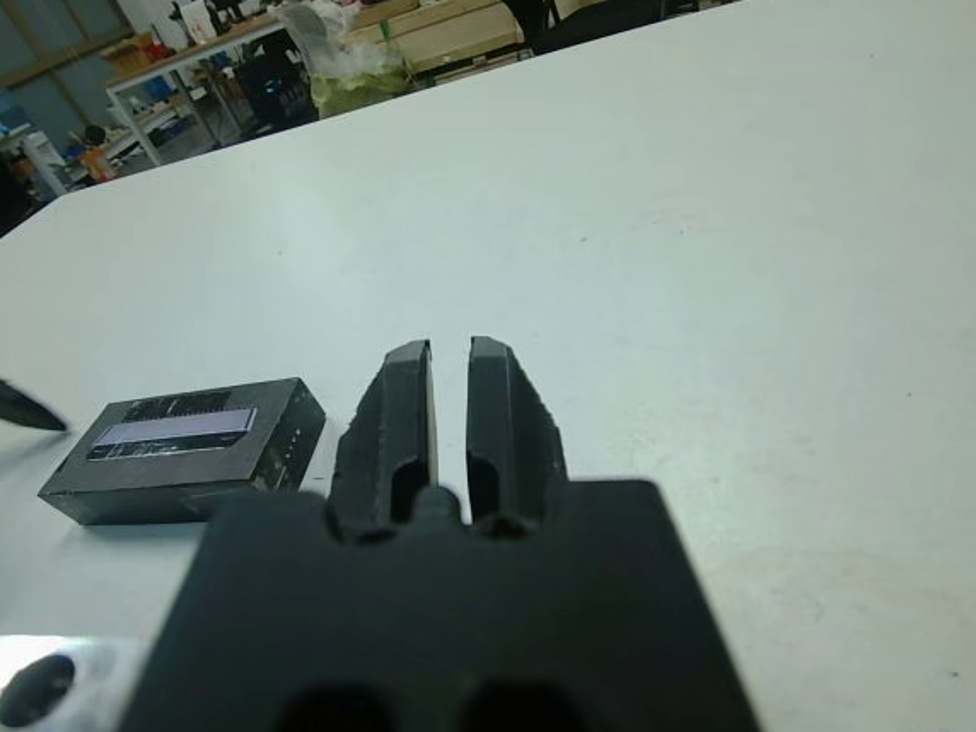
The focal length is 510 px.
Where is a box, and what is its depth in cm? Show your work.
Position in the image: (162, 459)
Edges: (51, 476), (316, 439)
Apparent size = √((316 - 51)² + (476 - 439)²) = 268 px
Actual size ≈ 12.2 cm
Depth = focal length · actual size / apparent size = 510 · 12.2 / 268 = 23.2 cm
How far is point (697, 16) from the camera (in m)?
0.517
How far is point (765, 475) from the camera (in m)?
0.156
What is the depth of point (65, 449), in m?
0.285
